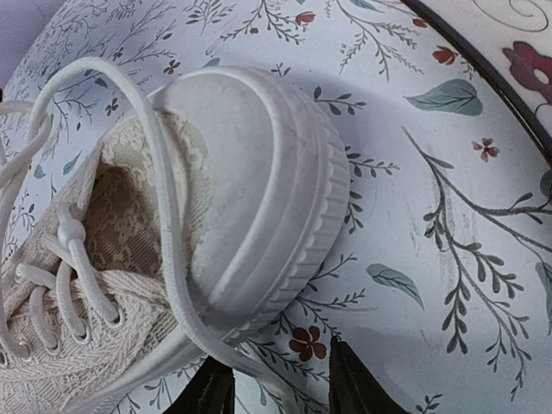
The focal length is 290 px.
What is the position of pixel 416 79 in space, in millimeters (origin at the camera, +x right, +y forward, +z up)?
(61, 111, 55)

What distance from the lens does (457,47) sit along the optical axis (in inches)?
3.57

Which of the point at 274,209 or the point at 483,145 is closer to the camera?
the point at 274,209

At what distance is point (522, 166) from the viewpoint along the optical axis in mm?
88

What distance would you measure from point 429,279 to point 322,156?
0.191 feet

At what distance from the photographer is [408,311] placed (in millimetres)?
92

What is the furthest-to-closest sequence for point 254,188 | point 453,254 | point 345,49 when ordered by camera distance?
point 345,49, point 453,254, point 254,188

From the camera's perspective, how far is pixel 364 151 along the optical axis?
0.365 ft

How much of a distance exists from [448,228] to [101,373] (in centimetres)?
12.5

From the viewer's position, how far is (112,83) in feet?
0.617

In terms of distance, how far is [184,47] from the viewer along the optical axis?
167 mm

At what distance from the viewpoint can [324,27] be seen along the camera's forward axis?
13.4 centimetres

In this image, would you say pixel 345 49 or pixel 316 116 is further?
pixel 345 49

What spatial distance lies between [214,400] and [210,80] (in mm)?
90

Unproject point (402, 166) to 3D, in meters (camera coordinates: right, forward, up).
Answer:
(0.048, 0.105, 0.015)

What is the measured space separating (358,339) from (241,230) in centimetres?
6.2

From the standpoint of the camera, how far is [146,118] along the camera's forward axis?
0.244ft

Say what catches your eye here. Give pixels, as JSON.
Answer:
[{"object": "loose lace", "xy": [164, 198]}]
